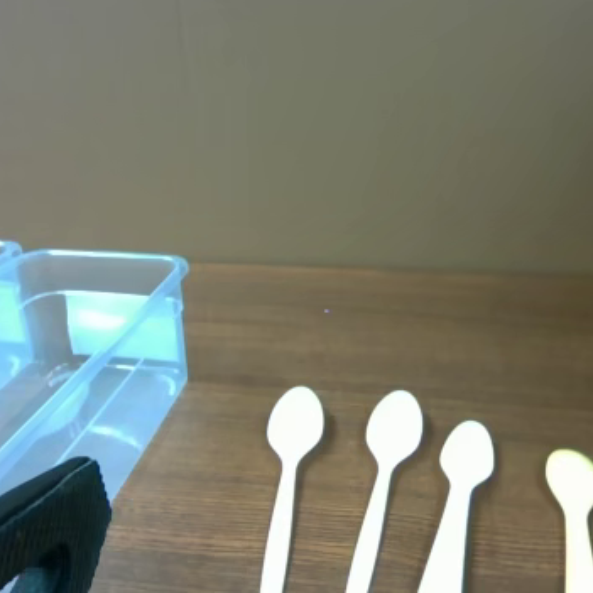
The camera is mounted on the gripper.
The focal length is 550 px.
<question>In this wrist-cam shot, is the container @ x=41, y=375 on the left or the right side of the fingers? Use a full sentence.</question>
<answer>Horizontally, the container @ x=41, y=375 is offset from the gripper to the left.</answer>
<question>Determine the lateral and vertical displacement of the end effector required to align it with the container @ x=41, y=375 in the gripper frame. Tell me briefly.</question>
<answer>You'd move 264 mm left and 172 mm down.</answer>
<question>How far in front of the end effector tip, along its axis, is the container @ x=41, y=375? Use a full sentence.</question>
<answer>The approach-axis offset between the TCP and the container @ x=41, y=375 is 289 mm.</answer>
